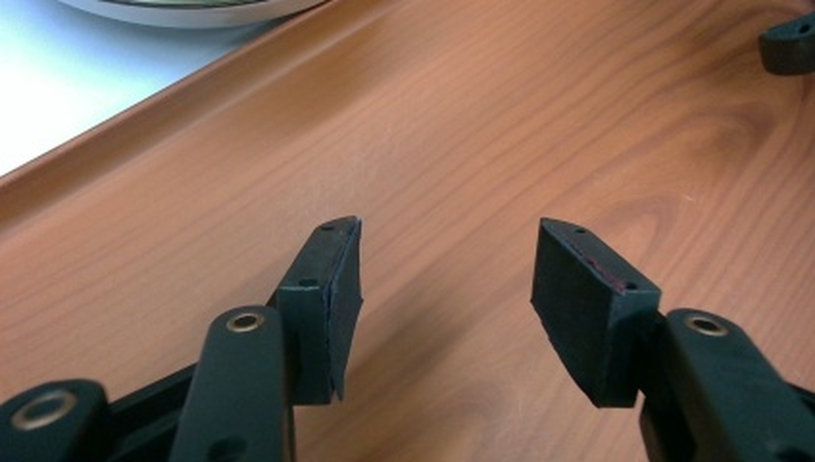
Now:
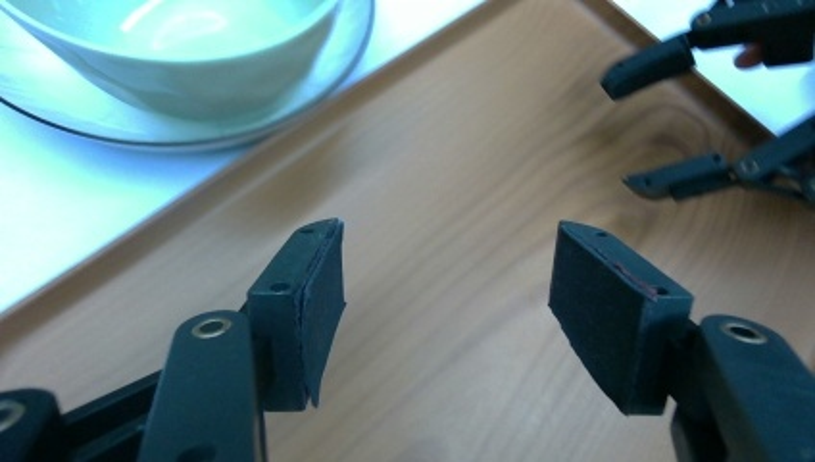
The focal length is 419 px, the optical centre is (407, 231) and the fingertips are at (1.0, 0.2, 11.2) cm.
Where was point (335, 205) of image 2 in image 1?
[363, 108]
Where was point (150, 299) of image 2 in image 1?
[146, 202]
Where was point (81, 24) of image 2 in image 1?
out of view
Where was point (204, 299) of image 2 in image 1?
[206, 206]
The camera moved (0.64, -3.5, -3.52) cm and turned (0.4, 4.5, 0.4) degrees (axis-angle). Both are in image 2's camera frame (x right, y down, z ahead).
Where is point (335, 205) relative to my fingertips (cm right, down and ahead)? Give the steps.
Match in image 1: (363, 108)
Lens distortion: small
Corrected for the turn = (363, 108) rotated by (-0.4, -4.5, -0.4) degrees = (329, 110)
Parallax in y = 110 − 205 = -95 px
Pixels from centre = 110 − 231 = -121 px
Depth = (focal length × move down − pixels from centre × move ahead) ÷ parallax = (419 × (-3.5) − (-121) × (-3.52)) ÷ (-95) = (-1466.5 − 425.92) ÷ (-95) = -1892.42 ÷ (-95) = 19.9 cm
Right of the camera = (x − centre x) × depth ÷ focal length = (335 − 407) × 19.9 ÷ 419 = -3.4 cm
Down from the camera = (y − centre y) × depth ÷ focal length = (205 − 231) × 19.9 ÷ 419 = -1.2 cm
From the fingertips = (right, down, depth) − fingertips = (-3.4, -1.2, 19.9) − (1.0, 0.2, 11.2) = (-4.4, -1.4, 8.7) cm
If I closed now, would that point be between the fingertips? no
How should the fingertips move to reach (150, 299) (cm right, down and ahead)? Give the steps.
Match in image 1: (146, 202)
Lens distortion: small
Corrected for the turn = (146, 202) rotated by (-0.4, -4.5, -0.4) degrees = (98, 205)
Parallax in y = 205 − 299 = -94 px
Pixels from centre = 205 − 231 = -26 px
Depth = (focal length × move down − pixels from centre × move ahead) ÷ parallax = (419 × (-3.5) − (-26) × (-3.52)) ÷ (-94) = (-1466.5 − 91.52) ÷ (-94) = -1558.02 ÷ (-94) = 16.6 cm
Right of the camera = (x − centre x) × depth ÷ focal length = (150 − 407) × 16.6 ÷ 419 = -10.2 cm
Down from the camera = (y − centre y) × depth ÷ focal length = (299 − 231) × 16.6 ÷ 419 = 2.7 cm
From the fingertips = (right, down, depth) − fingertips = (-10.2, 2.7, 16.6) − (1.0, 0.2, 11.2) = (-11.2, 2.5, 5.4) cm
If I closed now, would that point be between the fingertips? no
